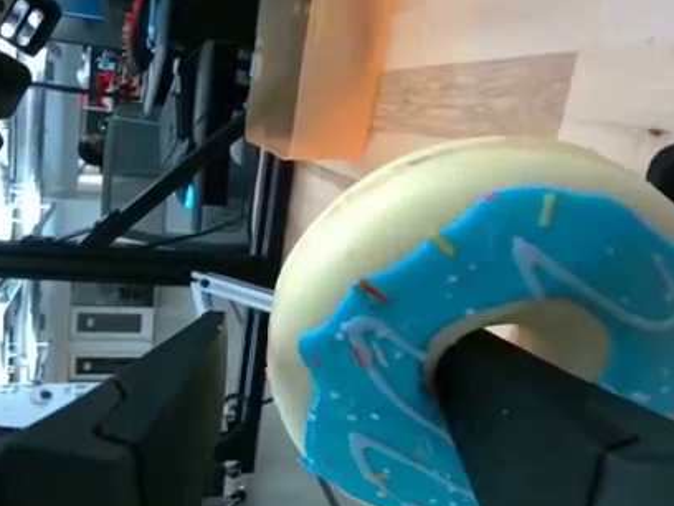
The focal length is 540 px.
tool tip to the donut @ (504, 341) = 0.03 m.
